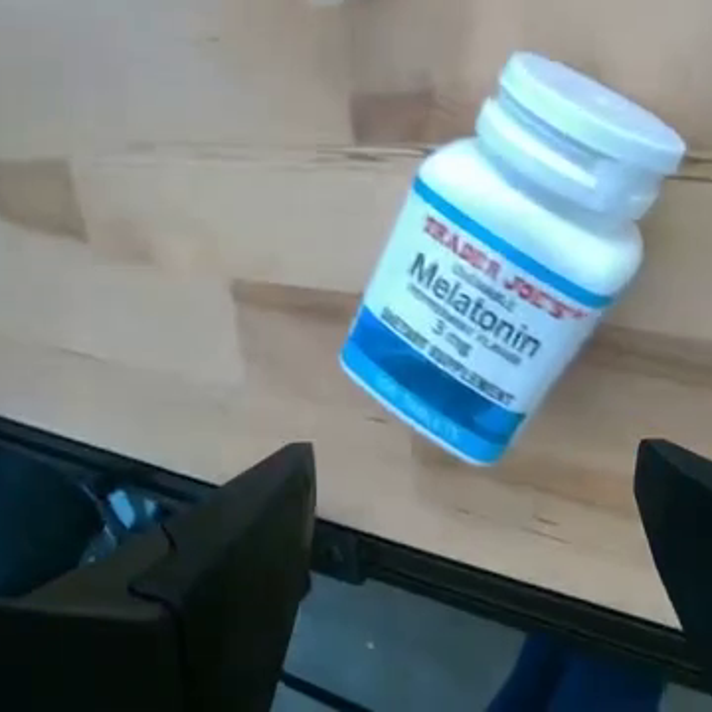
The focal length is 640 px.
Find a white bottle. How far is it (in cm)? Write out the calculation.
Position in the image: (511, 258)
Endpoints: (410, 189), (603, 317)
Apparent size = √((603 − 410)² + (317 − 189)²) = 232 px
Real size ≈ 4.7 cm
Distance = focal length × real size ÷ apparent size = 640 × 4.7 ÷ 232 = 13.0 cm
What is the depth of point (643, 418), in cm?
16.7
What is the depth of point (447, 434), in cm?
15.0
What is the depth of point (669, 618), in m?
0.189
